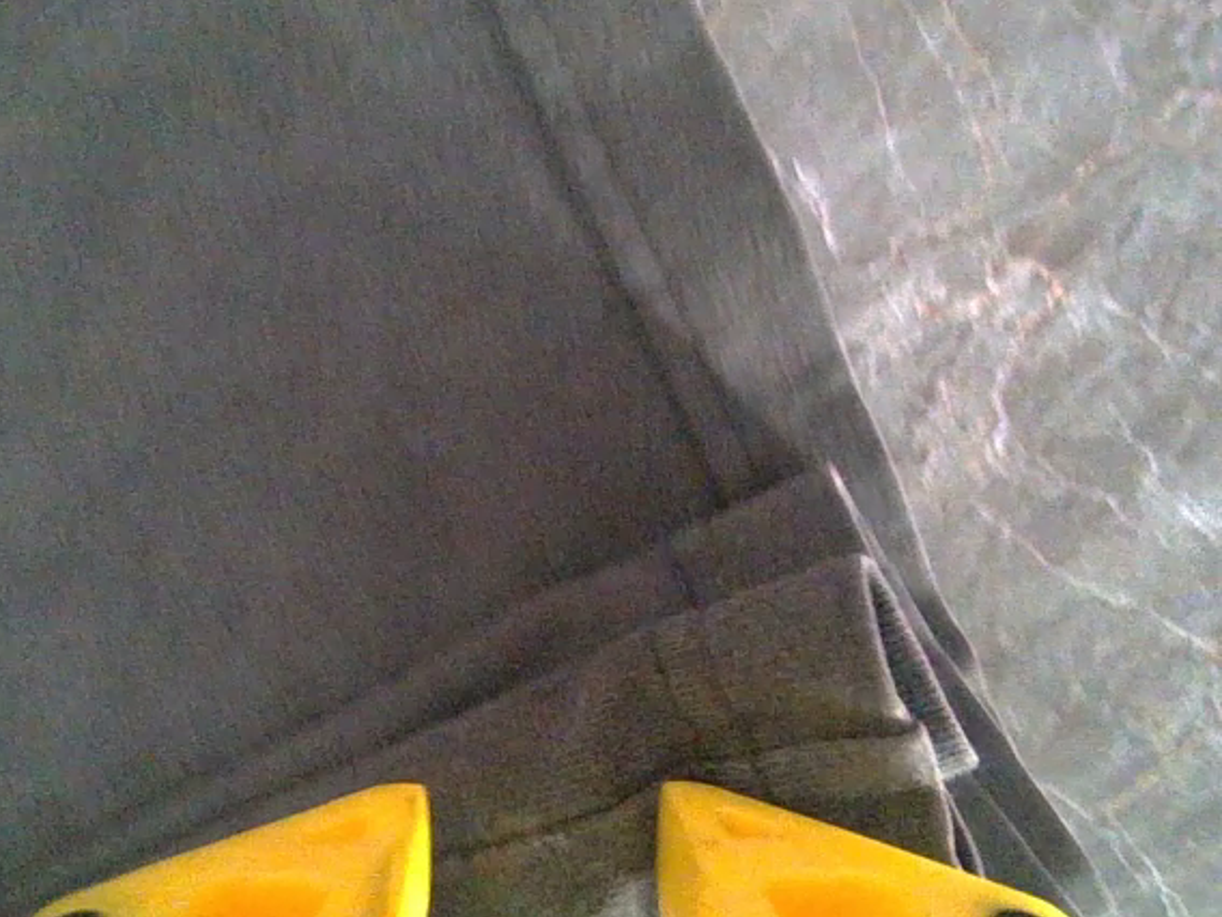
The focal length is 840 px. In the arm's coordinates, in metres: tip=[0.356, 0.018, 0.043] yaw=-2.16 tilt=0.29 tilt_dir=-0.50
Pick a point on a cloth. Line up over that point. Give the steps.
Cloth: pixel (297, 334)
Where the gripper would land: (547, 789)
Offset right in the picture ~ -0.034 m
Offset up in the picture ~ 0.054 m
Picture right, in the arm's axes = (cos(yaw), sin(yaw)) = (cos(-2.16), sin(-2.16)) = (-0.556, -0.831)
Picture up, in the arm's axes = (-sin(yaw), cos(yaw)) = (0.831, -0.556)
Move = offset right * picture right + offset up * picture up = -0.034 * (-0.556, -0.831) + 0.054 * (0.831, -0.556) = (0.064, -0.002) m
Goal = tip + move = (0.356, 0.018) + (0.064, -0.002) = (0.420, 0.016) m
Distance to move = sqrt(0.064**2 + (-0.002)**2) = 0.064 m
Lined up already (within 0.02 m)? 0.064 >= 0.02, so no
